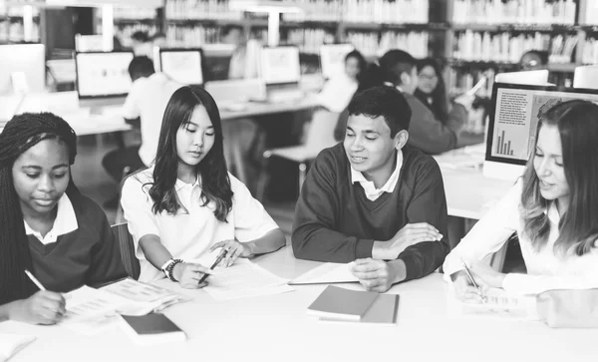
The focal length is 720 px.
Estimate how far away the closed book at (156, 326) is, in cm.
141.3
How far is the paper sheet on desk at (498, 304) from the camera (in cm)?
162.9
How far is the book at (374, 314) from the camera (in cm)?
158.0
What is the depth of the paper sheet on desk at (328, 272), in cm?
183.5
